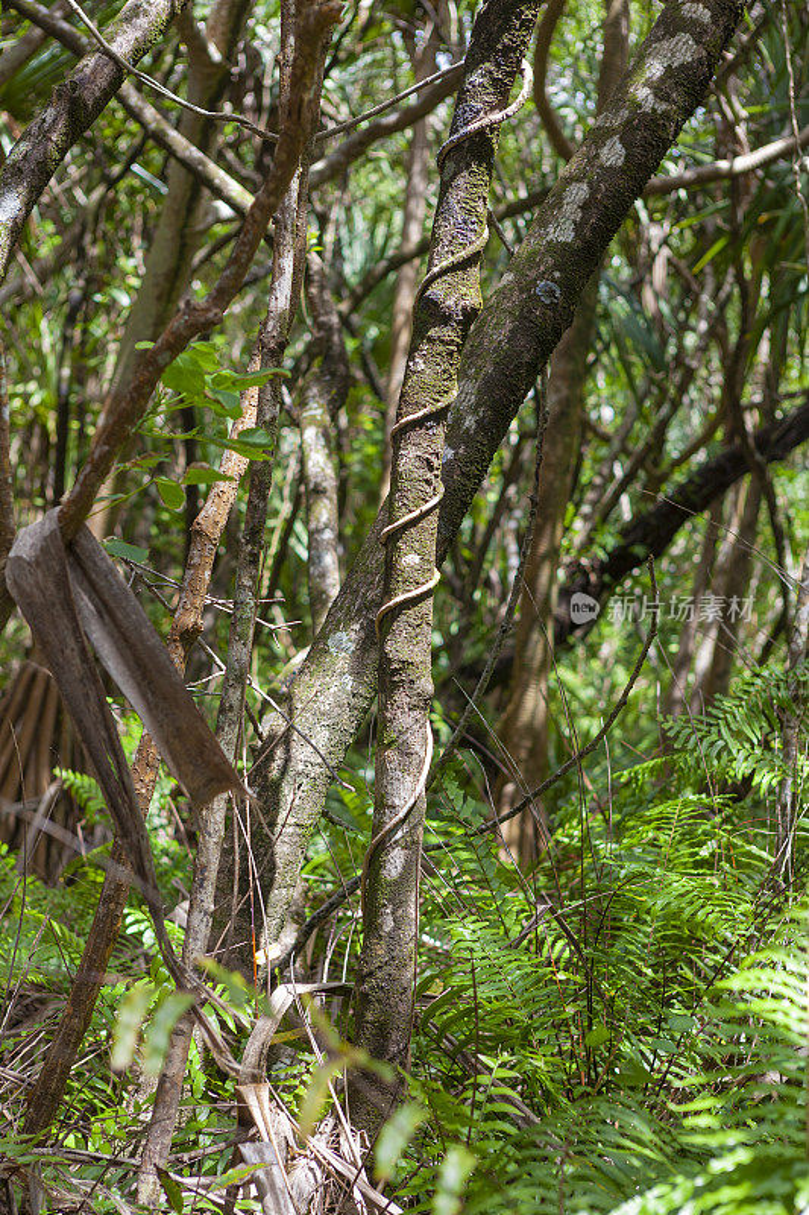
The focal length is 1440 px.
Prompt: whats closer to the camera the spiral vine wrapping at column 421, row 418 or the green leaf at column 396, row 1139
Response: green leaf

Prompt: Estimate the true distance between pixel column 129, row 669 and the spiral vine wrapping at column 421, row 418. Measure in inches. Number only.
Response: 28.6

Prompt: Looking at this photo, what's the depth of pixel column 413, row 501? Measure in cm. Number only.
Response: 254.6

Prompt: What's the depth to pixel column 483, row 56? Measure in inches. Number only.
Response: 104.5

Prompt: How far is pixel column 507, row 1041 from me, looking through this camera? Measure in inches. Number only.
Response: 101.3

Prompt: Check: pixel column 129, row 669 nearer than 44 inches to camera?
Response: Nope

